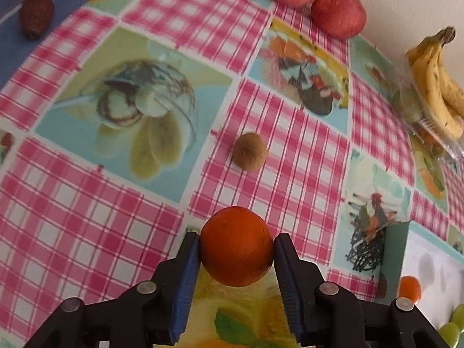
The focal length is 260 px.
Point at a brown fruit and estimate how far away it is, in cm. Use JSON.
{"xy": [249, 151], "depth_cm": 17.2}
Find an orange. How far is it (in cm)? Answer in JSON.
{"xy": [235, 240], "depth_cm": 10.9}
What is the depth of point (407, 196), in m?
0.259
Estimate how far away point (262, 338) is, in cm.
15.2
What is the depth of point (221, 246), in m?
0.109
